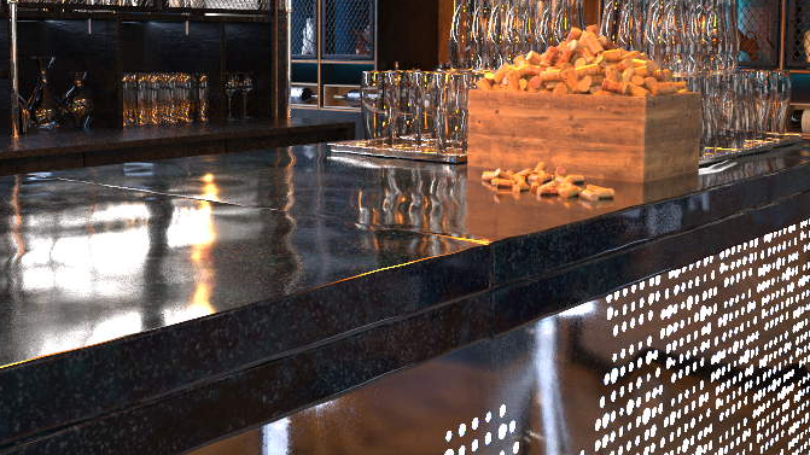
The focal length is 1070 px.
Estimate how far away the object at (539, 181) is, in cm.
215.6
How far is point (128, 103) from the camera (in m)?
4.781
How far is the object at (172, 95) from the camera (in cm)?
503.7
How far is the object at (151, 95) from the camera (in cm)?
505.6
